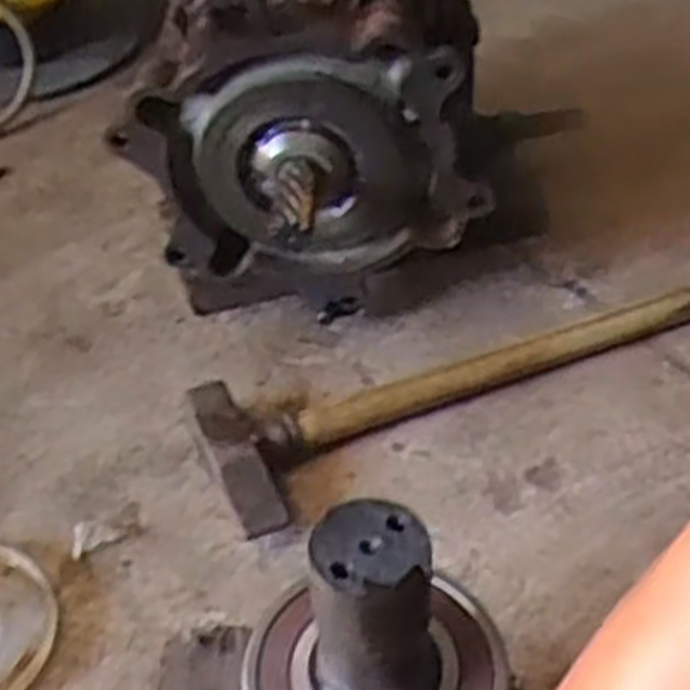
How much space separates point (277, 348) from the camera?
2.713 ft

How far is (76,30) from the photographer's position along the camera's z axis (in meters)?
1.057

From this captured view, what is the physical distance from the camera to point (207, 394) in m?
0.738

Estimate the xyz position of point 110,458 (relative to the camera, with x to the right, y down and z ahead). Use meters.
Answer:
(-0.159, 0.077, 0.754)

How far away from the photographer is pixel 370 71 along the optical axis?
0.689 meters

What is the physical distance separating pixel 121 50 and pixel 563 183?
459 mm

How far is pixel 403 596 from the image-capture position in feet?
1.274

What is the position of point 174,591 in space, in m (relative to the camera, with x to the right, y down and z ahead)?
(-0.104, 0.150, 0.673)

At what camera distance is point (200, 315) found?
2.782ft

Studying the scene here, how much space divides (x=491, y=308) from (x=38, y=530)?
361mm

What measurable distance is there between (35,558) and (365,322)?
28.8 cm

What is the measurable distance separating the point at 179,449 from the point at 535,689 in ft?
0.933

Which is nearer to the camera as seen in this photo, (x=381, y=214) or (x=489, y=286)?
(x=381, y=214)

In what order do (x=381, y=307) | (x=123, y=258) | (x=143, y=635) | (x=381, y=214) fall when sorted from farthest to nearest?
(x=123, y=258) → (x=381, y=307) → (x=381, y=214) → (x=143, y=635)

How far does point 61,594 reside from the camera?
2.223 ft

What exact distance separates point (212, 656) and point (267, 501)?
0.127 metres

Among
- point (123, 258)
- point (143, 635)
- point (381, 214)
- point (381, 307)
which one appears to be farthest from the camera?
point (123, 258)

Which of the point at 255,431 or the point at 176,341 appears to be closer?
the point at 255,431

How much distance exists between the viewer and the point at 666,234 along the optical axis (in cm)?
87.9

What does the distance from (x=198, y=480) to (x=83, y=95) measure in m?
0.474

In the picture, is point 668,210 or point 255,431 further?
point 668,210

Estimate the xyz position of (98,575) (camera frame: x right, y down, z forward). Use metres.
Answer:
(-0.152, 0.143, 0.684)

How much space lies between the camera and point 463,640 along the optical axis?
46.1 centimetres
